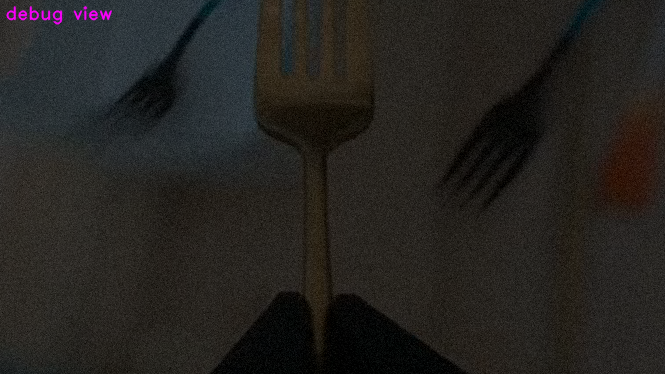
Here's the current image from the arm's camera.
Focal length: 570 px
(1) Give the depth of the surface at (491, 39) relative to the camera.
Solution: ~0.274 m
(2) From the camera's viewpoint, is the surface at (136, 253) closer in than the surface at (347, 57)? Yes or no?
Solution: No
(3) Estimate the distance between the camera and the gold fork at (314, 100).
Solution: ~0.120 m
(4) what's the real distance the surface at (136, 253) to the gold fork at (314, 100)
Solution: ~0.187 m
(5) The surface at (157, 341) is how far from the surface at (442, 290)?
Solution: ~0.133 m
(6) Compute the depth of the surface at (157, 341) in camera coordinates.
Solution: ~0.259 m
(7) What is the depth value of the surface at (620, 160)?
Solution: ~0.247 m
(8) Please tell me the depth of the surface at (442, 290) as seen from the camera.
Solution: ~0.246 m
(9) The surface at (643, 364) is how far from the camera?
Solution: ~0.227 m
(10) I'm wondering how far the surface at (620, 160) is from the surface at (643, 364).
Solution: ~0.082 m
